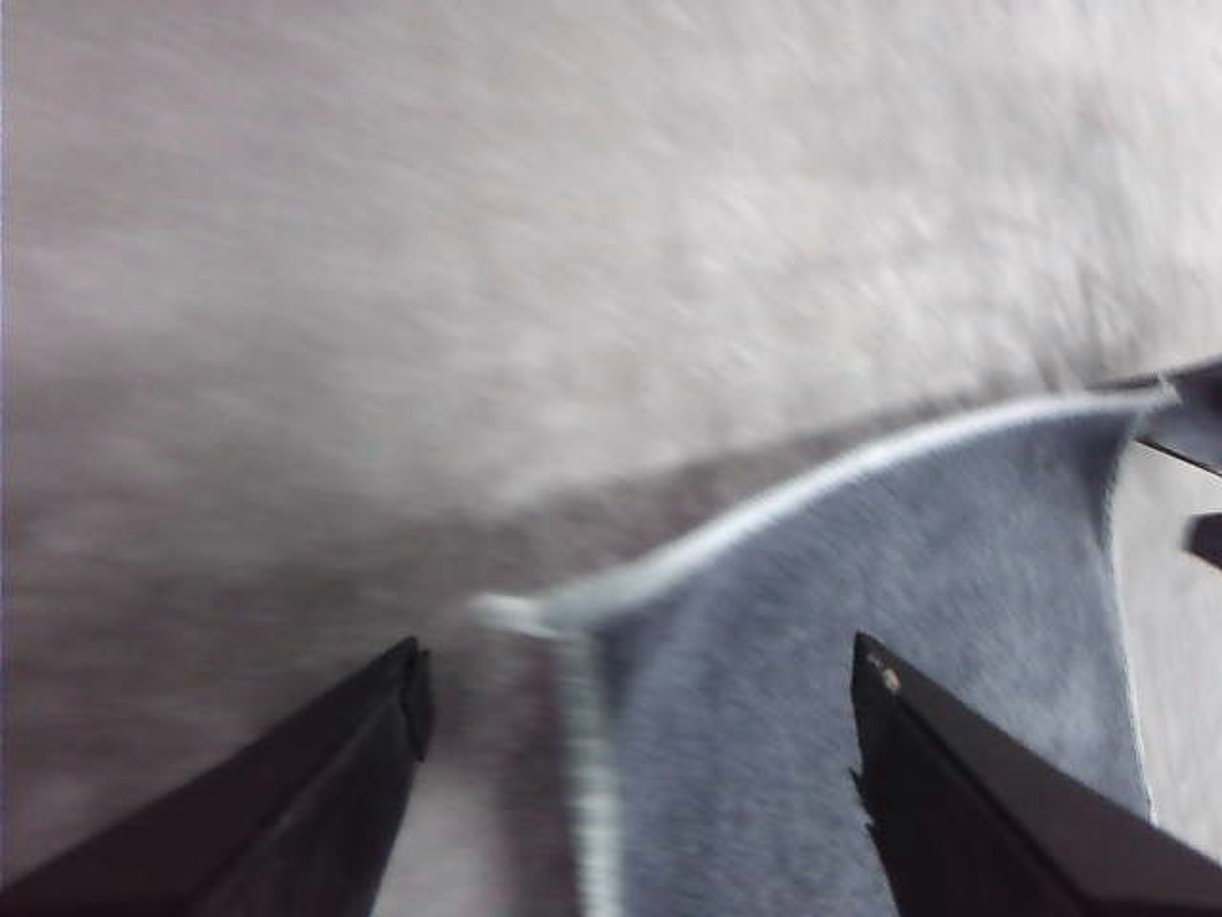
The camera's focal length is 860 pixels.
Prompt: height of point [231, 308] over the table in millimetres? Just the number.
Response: 0

